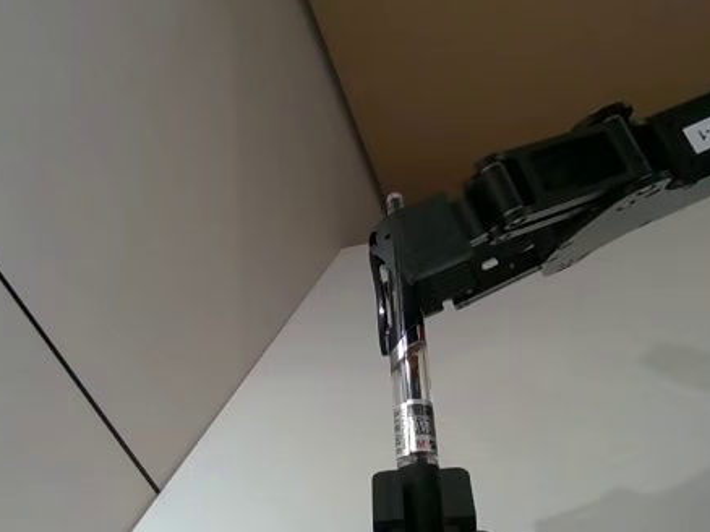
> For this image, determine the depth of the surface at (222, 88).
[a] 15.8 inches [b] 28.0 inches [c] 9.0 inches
[b] 28.0 inches
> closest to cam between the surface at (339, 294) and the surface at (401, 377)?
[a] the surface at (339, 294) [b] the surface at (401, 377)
[b] the surface at (401, 377)
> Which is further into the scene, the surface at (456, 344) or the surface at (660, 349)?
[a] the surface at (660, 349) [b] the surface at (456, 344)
[b] the surface at (456, 344)
